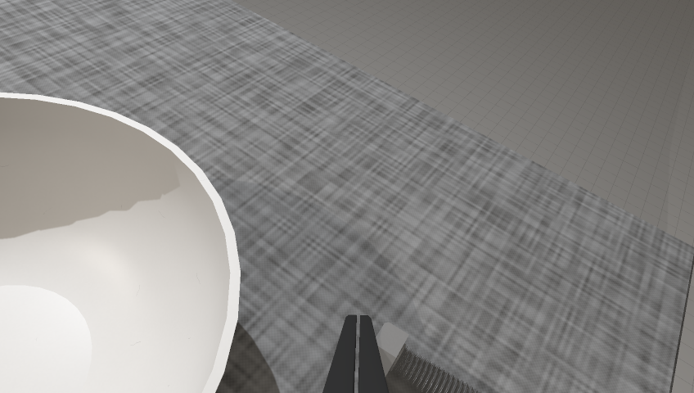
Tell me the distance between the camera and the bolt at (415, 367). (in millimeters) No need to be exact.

170

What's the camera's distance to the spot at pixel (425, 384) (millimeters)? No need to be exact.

168

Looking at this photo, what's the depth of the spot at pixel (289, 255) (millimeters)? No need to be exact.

210

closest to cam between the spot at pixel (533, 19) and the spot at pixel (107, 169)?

spot at pixel (107, 169)

